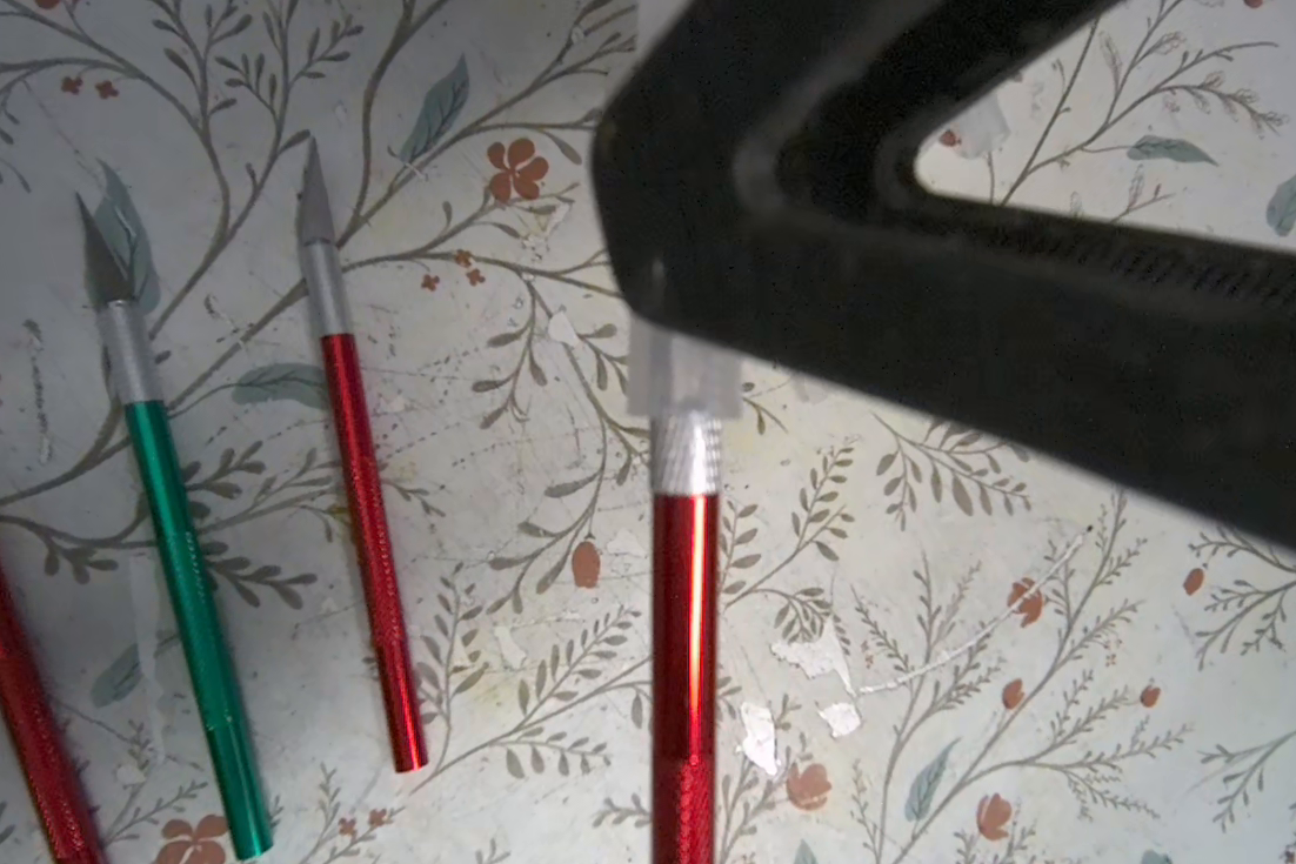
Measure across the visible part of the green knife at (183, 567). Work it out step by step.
True size ≈ 13.5 cm
Edge pixels: (93, 218), (258, 855)
Size in the image = √((258 − 93)² + (855 − 218)²) = 658 px
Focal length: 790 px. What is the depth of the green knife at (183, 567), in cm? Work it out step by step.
Distance = focal length × true size / size in the image = 790 × 13.5 / 658 = 16.2 cm
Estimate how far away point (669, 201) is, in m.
0.061
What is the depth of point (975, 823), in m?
0.219
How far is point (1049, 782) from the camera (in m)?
0.225
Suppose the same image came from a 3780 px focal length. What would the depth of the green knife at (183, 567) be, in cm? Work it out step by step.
Distance = focal length × true size / size in the image = 3780 × 13.5 / 658 = 77.6 cm
